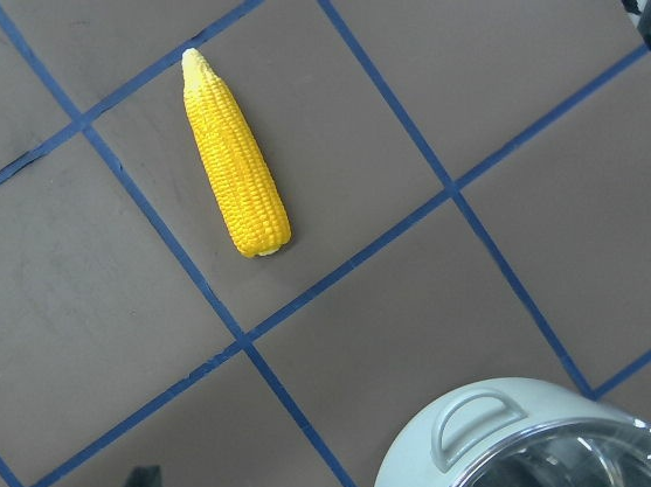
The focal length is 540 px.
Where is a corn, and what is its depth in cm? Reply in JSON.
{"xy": [242, 181], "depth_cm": 43.9}
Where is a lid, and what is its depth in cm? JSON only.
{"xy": [559, 472], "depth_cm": 46.6}
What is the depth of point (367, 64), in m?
0.49
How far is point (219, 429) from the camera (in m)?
0.49
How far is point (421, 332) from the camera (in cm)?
50.0
